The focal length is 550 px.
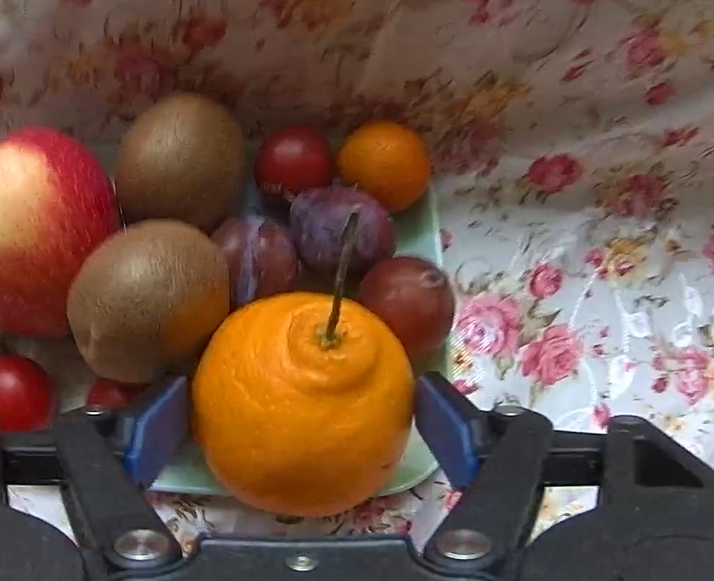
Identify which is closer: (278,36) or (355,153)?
(278,36)

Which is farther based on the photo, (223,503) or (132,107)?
(132,107)

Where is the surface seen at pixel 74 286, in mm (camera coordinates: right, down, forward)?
(-82, 0, 144)

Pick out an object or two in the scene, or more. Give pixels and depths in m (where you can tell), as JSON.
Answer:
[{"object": "apple", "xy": [25, 229], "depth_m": 0.146}, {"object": "big stemmed orange", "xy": [303, 401], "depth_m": 0.129}, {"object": "green tray", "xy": [434, 248]}]

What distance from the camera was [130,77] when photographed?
0.192m

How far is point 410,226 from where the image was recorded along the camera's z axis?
222mm

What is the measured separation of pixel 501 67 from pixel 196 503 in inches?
7.77

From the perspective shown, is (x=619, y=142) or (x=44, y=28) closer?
(x=44, y=28)

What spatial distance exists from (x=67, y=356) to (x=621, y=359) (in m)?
0.225

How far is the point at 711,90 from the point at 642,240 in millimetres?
77

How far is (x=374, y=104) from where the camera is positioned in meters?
0.211

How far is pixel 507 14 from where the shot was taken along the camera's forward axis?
6.85 inches

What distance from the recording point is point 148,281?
0.461ft

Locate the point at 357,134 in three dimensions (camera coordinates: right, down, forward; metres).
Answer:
(0.001, -0.060, 0.207)

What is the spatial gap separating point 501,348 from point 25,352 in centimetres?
19.1

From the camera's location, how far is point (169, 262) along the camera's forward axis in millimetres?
145

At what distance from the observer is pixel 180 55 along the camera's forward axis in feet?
0.613

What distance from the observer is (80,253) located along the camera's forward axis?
159 mm
